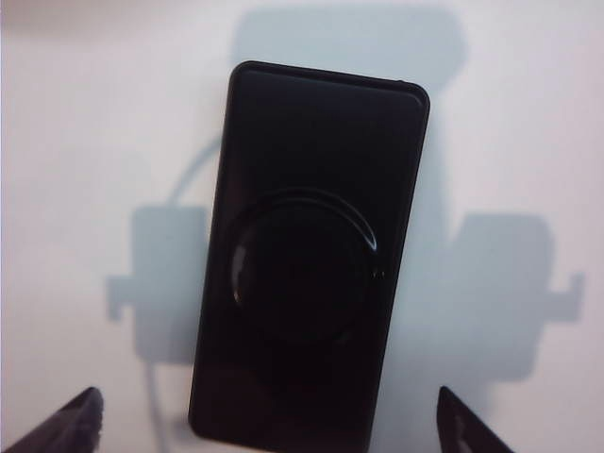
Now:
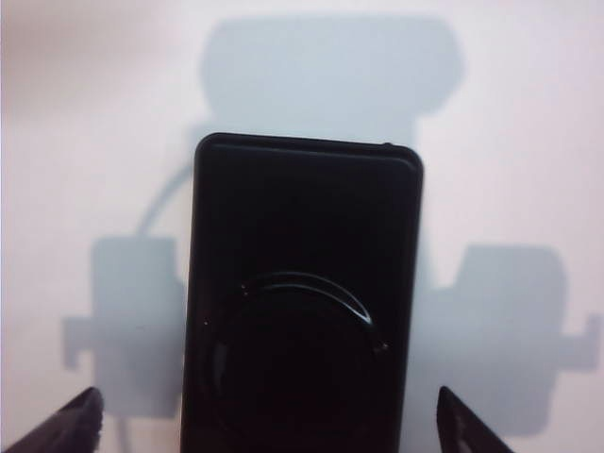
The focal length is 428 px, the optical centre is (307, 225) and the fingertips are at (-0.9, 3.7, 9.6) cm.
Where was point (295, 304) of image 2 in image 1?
[308, 218]
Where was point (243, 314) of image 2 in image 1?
[261, 223]
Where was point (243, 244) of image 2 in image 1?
[265, 162]
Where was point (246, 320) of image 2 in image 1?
[263, 228]
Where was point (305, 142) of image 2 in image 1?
[327, 73]
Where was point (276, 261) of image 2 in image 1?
[293, 178]
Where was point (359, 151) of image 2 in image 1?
[374, 85]
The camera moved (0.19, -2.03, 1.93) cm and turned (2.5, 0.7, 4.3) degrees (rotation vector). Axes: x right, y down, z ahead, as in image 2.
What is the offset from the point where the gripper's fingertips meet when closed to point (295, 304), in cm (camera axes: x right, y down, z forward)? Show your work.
Same point in image 1: (308, 218)
Lens distortion: small
With the camera's turn undone = (308, 218) rotated by (-2.5, -0.7, -4.3) degrees = (303, 237)
Shift in y = 237 − 304 = -67 px
Pixels from centre = 237 − 225 = 12 px
Depth = (focal length × move down − pixels from centre × move ahead) / shift = (428 × (-2.03) − 12 × 1.93) / (-67) = (-868.84 − 23.16) / (-67) = -892 / (-67) = 13.3 cm
Right of the camera = (x − centre x) × depth / focal length = (295 − 307) × 13.3 / 428 = -0.4 cm
Down from the camera = (y − centre y) × depth / focal length = (304 − 225) × 13.3 / 428 = 2.5 cm
Offset = (right, down, depth) − fingertips = (-0.4, 2.5, 13.3) − (-0.9, 3.7, 9.6) = (0.5, -1.2, 3.7) cm
Would the fingertips close on that exact spot? no
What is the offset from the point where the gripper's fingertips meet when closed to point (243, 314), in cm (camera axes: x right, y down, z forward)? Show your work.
Same point in image 1: (261, 223)
Lens distortion: small
With the camera's turn undone = (261, 223) rotated by (-2.5, -0.7, -4.3) degrees = (256, 245)
Shift in y = 245 − 314 = -69 px
Pixels from centre = 245 − 225 = 20 px
Depth = (focal length × move down − pixels from centre × move ahead) / shift = (428 × (-2.03) − 20 × 1.93) / (-69) = (-868.84 − 38.6) / (-69) = -907.44 / (-69) = 13.2 cm
Right of the camera = (x − centre x) × depth / focal length = (243 − 307) × 13.2 / 428 = -2.0 cm
Down from the camera = (y − centre y) × depth / focal length = (314 − 225) × 13.2 / 428 = 2.7 cm
Offset = (right, down, depth) − fingertips = (-2.0, 2.7, 13.2) − (-0.9, 3.7, 9.6) = (-1.1, -1.0, 3.6) cm
Would the fingertips close on that exact spot? no
